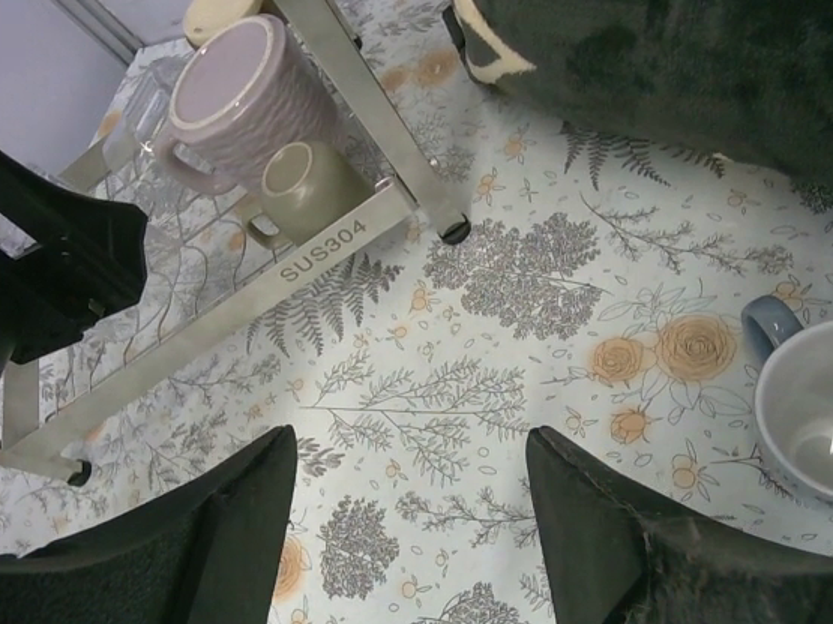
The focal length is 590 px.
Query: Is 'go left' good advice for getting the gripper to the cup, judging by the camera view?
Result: yes
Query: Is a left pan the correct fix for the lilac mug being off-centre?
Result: yes
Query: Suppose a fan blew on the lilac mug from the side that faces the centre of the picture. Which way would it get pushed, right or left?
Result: left
